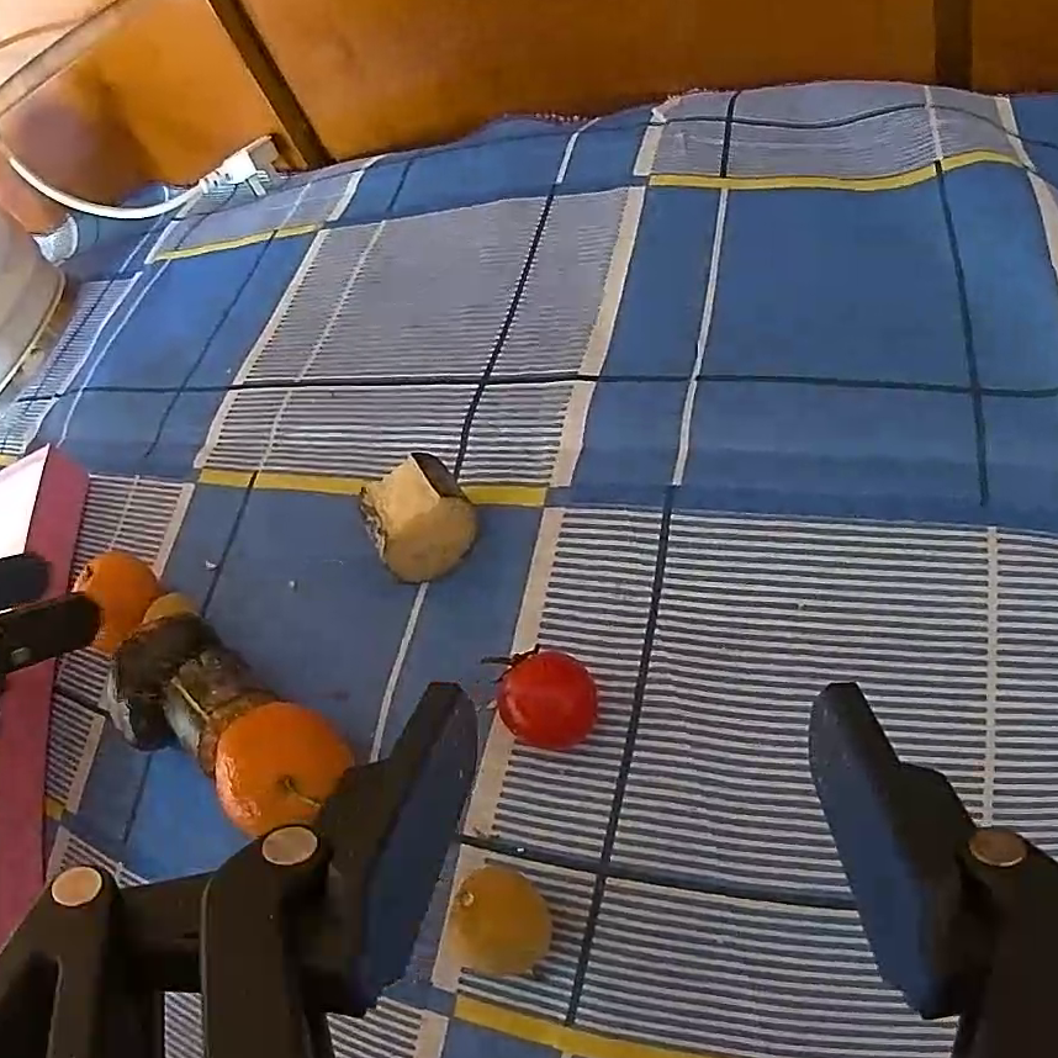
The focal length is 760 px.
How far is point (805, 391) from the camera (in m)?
0.241
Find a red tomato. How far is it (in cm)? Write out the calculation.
Position in the image: (544, 693)
Edge pixels: (546, 650), (546, 747)
Size in the image = 747 − 650 = 97 px
Physical size ≈ 2.6 cm
Depth = focal length × physical size / size in the image = 760 × 2.6 / 97 = 20.4 cm
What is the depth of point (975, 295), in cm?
24.5
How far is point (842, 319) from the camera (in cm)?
25.3
